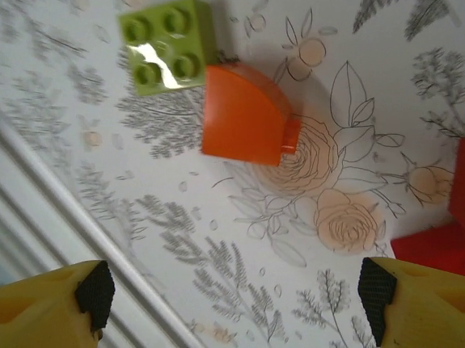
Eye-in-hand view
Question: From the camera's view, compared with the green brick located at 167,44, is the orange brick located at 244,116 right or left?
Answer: Right.

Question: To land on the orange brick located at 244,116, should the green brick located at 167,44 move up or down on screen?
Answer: Down.

